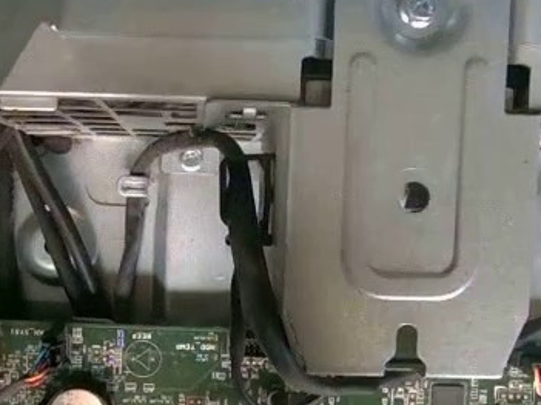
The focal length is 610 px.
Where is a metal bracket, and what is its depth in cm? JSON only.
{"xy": [412, 177], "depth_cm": 11.9}
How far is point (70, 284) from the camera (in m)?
0.214
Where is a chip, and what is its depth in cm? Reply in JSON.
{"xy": [446, 394], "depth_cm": 20.6}
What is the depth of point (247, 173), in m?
0.141
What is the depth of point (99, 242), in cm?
22.1
